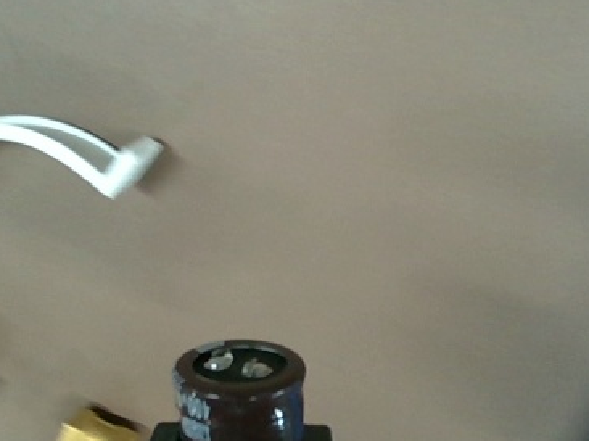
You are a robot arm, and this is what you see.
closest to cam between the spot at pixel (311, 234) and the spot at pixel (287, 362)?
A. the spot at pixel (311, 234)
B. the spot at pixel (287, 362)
B. the spot at pixel (287, 362)
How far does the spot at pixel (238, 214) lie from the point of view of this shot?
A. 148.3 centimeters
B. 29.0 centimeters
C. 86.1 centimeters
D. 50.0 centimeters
B. 29.0 centimeters
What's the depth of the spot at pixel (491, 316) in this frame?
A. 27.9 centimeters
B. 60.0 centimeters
A. 27.9 centimeters
